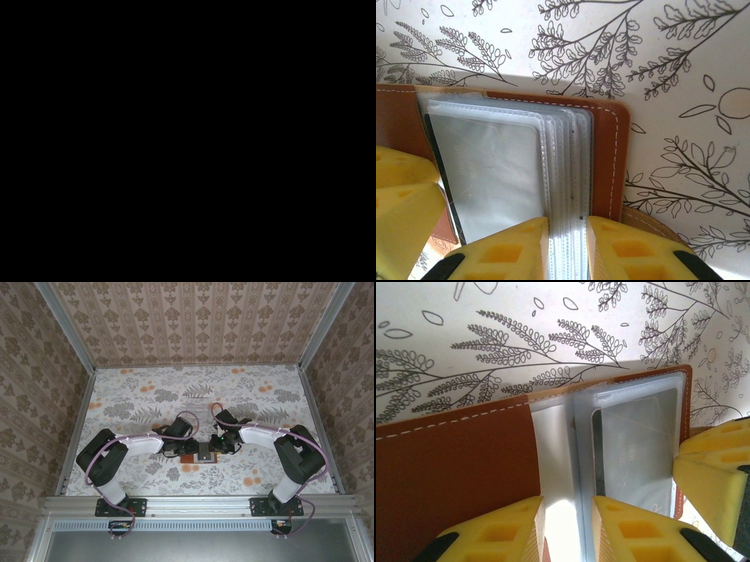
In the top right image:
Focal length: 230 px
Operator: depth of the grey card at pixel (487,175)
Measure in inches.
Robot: Around 3.7 inches
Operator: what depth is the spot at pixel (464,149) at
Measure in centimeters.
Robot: Around 9.3 centimeters
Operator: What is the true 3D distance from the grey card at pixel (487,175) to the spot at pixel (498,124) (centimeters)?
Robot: Around 2.5 centimeters
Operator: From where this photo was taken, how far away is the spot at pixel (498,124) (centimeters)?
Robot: Around 8.2 centimeters
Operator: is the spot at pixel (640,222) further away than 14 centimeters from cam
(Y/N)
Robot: N
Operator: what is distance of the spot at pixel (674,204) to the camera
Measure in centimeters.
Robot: Around 8.0 centimeters
